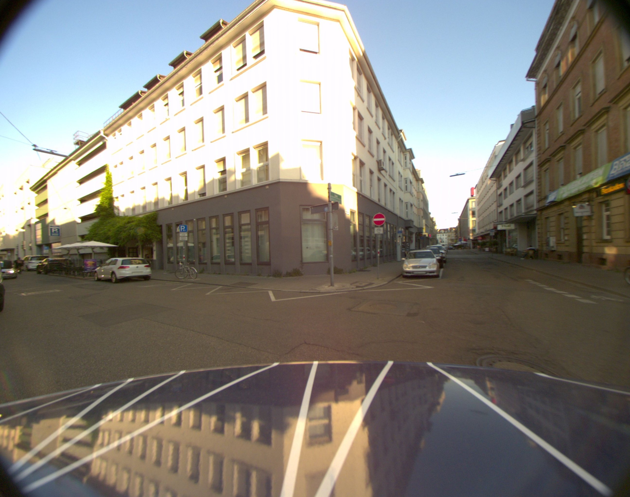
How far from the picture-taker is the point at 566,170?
1497 centimetres

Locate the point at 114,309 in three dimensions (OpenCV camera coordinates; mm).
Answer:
(-6276, 1827, 6893)

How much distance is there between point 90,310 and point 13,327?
1424 millimetres

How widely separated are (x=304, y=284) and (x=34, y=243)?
62.6 m

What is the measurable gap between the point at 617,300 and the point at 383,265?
1248 cm

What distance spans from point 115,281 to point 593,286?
22.0m

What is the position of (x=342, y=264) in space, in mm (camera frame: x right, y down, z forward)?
(1465, 780, 12553)

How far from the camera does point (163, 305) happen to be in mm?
7139

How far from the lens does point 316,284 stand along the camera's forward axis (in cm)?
1017

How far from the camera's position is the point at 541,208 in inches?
724

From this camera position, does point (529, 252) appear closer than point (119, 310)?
No

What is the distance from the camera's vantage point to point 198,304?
7.11 m

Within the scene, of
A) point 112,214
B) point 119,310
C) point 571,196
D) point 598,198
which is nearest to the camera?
point 119,310

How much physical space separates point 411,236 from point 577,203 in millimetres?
24957

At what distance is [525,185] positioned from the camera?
22.1m

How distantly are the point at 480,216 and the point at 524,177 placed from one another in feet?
127

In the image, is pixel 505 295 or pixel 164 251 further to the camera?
pixel 164 251

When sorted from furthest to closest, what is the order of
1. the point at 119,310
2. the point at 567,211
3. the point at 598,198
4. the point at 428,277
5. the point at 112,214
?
the point at 112,214
the point at 567,211
the point at 598,198
the point at 428,277
the point at 119,310

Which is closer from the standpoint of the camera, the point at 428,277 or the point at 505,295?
the point at 505,295

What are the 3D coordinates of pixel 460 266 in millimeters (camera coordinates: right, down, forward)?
(11118, 1226, 17092)

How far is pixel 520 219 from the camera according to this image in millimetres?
21934

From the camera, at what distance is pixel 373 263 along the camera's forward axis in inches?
678

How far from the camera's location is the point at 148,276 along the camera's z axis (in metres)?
13.4
